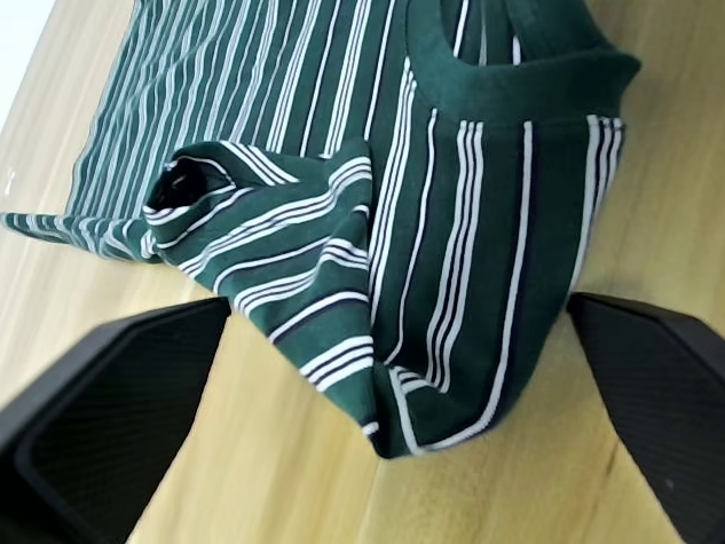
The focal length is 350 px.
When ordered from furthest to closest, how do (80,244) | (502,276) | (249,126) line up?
(80,244)
(249,126)
(502,276)

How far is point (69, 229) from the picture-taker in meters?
0.293

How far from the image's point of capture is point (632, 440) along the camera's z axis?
7.0cm

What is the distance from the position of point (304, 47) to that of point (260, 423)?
0.632 feet

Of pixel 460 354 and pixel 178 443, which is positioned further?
pixel 460 354

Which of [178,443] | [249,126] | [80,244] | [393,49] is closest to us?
[178,443]

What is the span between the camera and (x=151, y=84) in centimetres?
29.8

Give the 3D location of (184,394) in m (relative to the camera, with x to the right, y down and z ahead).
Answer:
(-0.039, 0.027, 0.076)

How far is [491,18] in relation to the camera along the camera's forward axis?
0.413 feet

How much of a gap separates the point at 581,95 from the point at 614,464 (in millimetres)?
101

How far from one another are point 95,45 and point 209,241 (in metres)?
0.415

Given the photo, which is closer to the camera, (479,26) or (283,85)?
(479,26)

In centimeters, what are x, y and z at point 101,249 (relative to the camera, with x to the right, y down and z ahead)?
(-19.2, -1.6, 26.2)

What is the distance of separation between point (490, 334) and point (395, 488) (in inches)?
2.42

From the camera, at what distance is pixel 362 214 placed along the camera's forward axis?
13.7cm

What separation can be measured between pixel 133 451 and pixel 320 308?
0.229ft

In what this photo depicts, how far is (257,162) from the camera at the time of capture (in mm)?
175

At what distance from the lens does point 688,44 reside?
0.334ft

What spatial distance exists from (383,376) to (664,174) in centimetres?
9.9

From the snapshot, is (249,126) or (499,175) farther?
(249,126)

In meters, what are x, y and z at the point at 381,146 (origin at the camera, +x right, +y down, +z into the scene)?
(0.008, -0.052, 0.145)

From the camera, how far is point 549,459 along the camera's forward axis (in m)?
0.094

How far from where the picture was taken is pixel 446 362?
10.7 cm
